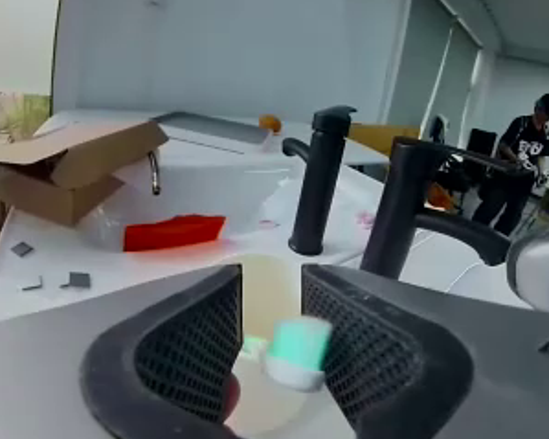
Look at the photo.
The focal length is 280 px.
Input: How far is the point at <358, 234> from the point at <265, 300>? Use a full sentence.
Output: The actual distance between the point at <358, 234> and the point at <265, 300> is close to 29.4 cm.
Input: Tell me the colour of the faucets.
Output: The faucets are black.
Input: The point at <265, 300> — depth? Use a full sentence.
Output: The estimated depth of the point at <265, 300> from the camera is 18.0 cm.
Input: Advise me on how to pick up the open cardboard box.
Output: Support it from underneath or grip its sturdy sides, rather than pulling on the loose flaps.
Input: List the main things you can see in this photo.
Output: There are black gripper jaws, a small mint-green and white object, two faucets, an open cardboard box, a red item, some small grey pieces and a person in the background.
Input: Depth of the point at <358, 234> from the viewer? Use a full sentence.
Output: The distance from the camera to the point at <358, 234> is 43.8 cm.
